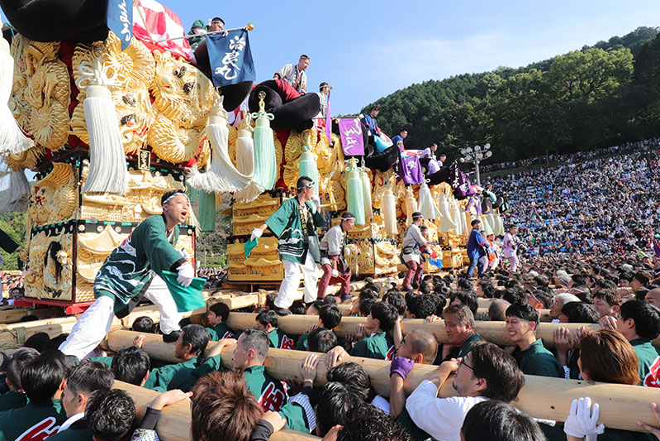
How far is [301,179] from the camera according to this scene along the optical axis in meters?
5.87

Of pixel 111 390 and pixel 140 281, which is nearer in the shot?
pixel 111 390

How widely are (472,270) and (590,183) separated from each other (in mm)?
30931

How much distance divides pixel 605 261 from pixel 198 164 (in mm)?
13478

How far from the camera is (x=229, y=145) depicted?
7683 millimetres

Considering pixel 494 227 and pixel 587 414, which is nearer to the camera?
pixel 587 414

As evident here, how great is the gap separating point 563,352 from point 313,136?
20.7 feet

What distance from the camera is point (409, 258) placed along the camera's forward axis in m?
8.22

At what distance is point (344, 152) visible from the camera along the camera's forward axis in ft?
32.7

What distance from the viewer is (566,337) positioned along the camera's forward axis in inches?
125

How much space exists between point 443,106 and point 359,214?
160ft

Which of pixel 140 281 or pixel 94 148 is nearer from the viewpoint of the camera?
pixel 140 281

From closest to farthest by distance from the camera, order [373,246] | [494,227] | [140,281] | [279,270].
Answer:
[140,281], [279,270], [373,246], [494,227]

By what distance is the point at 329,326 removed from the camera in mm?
4023

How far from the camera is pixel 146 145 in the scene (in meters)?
5.57

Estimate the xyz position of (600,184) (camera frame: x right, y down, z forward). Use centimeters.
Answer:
(2211, -299, 3517)

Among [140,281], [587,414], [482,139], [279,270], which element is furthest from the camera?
[482,139]

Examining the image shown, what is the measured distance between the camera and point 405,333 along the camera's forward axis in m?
3.83

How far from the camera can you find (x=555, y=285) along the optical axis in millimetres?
8516

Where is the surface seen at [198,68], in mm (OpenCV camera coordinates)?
(-2007, -2320, 6275)

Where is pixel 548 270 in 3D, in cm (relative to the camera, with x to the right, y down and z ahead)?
(586, 135, 1147)

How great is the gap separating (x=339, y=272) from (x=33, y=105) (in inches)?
208

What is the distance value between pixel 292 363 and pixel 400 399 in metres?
0.82
